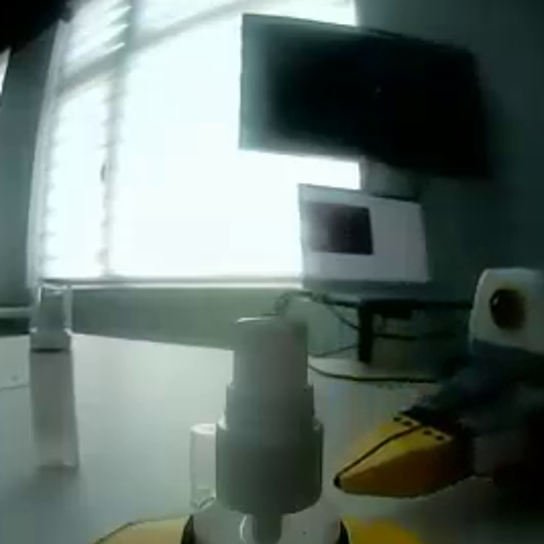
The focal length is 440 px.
What displacement of the white cap at (267, 432), in camera-frame left/right, up/down and forward/back, would make it coincide with the bottle at (51, 339)? (in millimetres) -> left by 124; up by 17; forward by 173
Would the white cap at (267, 432) be narrow enough to fit between fingers spread 44 millimeters apart? (yes/no) -> yes
